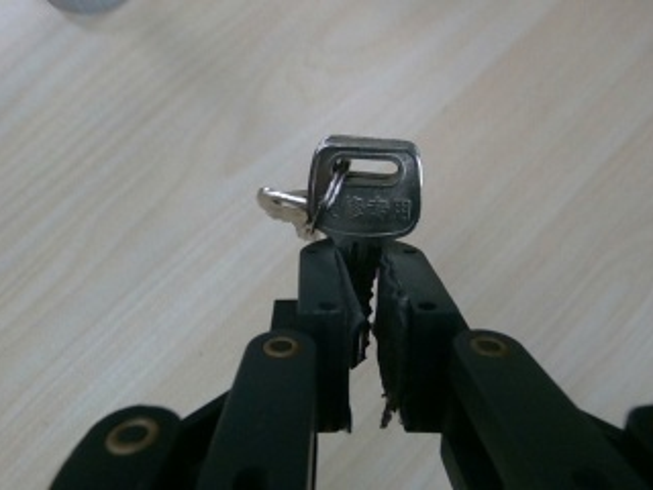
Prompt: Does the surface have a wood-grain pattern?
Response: Yes, the surface has a pale wood-grain pattern.

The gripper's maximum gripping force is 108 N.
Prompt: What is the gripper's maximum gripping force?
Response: 108 N

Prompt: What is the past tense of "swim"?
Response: Swam

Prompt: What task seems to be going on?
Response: The gripper seems to be picking up or holding a key that has another key attached by a ring.

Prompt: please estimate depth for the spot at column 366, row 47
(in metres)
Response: about 0.241 m

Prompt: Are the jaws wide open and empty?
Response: No, the jaws are closed around something.

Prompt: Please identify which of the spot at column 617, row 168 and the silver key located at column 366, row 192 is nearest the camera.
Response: the silver key located at column 366, row 192

